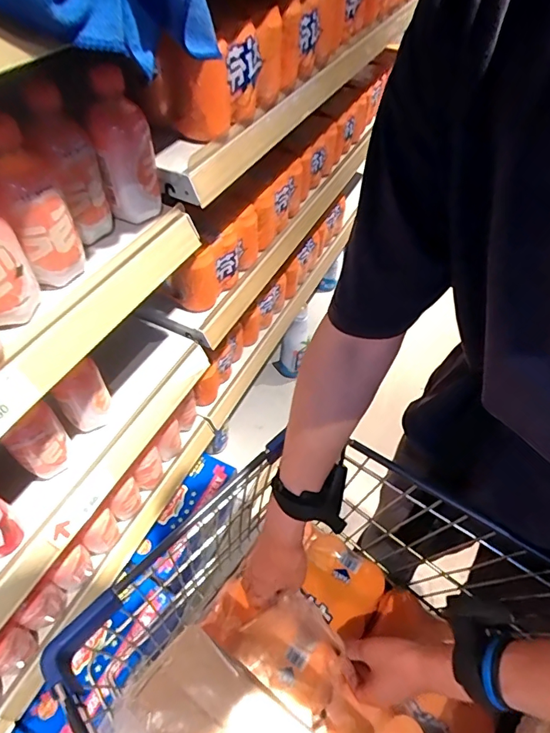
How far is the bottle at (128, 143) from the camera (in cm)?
46.8
